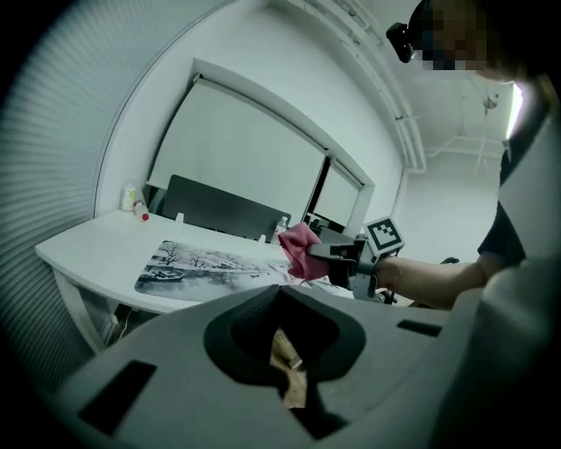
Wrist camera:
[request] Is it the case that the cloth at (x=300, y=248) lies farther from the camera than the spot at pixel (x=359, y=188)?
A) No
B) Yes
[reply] A
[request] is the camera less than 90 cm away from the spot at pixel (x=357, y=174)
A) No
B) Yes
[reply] A
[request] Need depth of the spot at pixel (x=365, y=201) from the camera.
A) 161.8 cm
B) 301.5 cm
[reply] A
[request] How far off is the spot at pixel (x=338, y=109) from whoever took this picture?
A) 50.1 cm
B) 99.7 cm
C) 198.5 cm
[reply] B
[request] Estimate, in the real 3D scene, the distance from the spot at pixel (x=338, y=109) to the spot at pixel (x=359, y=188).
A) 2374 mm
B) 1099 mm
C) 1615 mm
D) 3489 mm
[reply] B
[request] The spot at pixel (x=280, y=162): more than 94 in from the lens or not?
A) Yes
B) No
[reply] B
